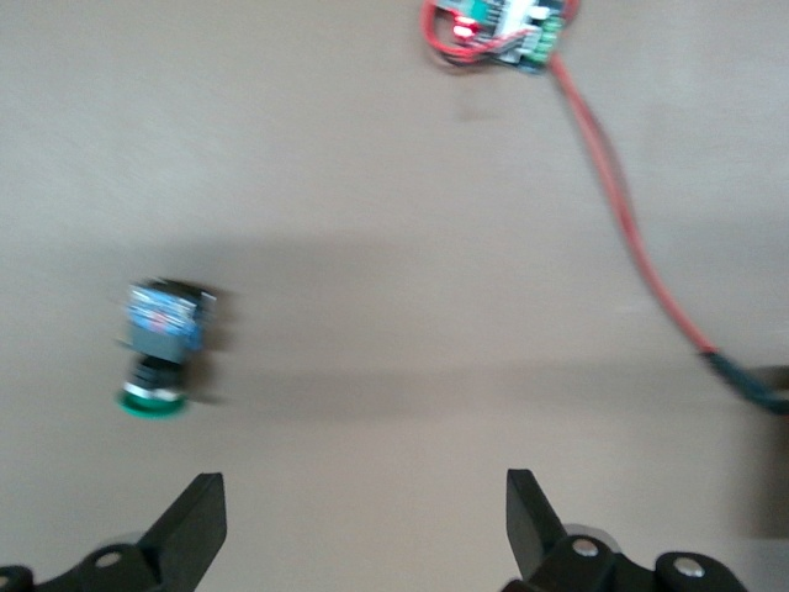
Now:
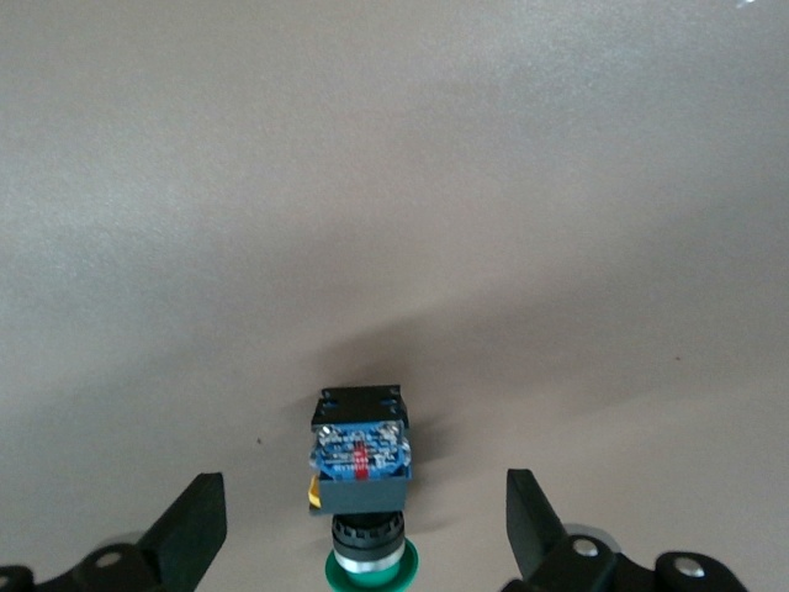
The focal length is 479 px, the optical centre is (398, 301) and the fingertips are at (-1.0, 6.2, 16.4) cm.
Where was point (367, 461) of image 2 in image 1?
[161, 321]
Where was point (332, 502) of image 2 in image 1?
[134, 341]
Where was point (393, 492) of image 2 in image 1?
[173, 347]
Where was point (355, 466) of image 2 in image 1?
[153, 321]
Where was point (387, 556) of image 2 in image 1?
[160, 390]
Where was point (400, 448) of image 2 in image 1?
[188, 322]
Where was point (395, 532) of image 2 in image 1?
[170, 377]
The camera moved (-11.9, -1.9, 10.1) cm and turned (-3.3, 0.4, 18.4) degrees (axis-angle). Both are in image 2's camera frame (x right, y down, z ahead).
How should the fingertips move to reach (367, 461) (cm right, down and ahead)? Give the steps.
In image 1: (161, 321)
Lens distortion: small
Corrected for the turn = (161, 321) rotated by (3.3, -0.4, -18.4) degrees = (172, 368)
Disparity in x = 172 − 367 = -195 px
Pixels from centre = 172 − 398 = -226 px
Depth = (focal length × move right − pixels from centre × move ahead) ÷ disparity = (479 × (-11.9) − (-226) × 10.1) ÷ (-195) = (-5700.1 − (-2282.6)) ÷ (-195) = -3417.5 ÷ (-195) = 17.5 cm
Right of the camera = (x − centre x) × depth ÷ focal length = (367 − 398) × 17.5 ÷ 479 = -1.1 cm
Down from the camera = (y − centre y) × depth ÷ focal length = (461 − 301) × 17.5 ÷ 479 = 5.8 cm
From the fingertips = (right, down, depth) − fingertips = (-1.1, 5.8, 17.5) − (-1.0, 6.2, 16.4) = (-0.1, -0.4, 1.1) cm
Would closing now pinch that exact spot? maybe
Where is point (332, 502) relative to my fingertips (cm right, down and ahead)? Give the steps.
In image 1: (134, 341)
Lens distortion: small
Corrected for the turn = (134, 341) rotated by (3.3, -0.4, -18.4) degrees = (154, 395)
Disparity in x = 154 − 332 = -178 px
Pixels from centre = 154 − 398 = -244 px
Depth = (focal length × move right − pixels from centre × move ahead) ÷ disparity = (479 × (-11.9) − (-244) × 10.1) ÷ (-178) = (-5700.1 − (-2464.4)) ÷ (-178) = -3235.7 ÷ (-178) = 18.2 cm
Right of the camera = (x − centre x) × depth ÷ focal length = (332 − 398) × 18.2 ÷ 479 = -2.5 cm
Down from the camera = (y − centre y) × depth ÷ focal length = (502 − 301) × 18.2 ÷ 479 = 7.6 cm
From the fingertips = (right, down, depth) − fingertips = (-2.5, 7.6, 18.2) − (-1.0, 6.2, 16.4) = (-1.5, 1.4, 1.8) cm
Would closing now pinch that exact spot? no
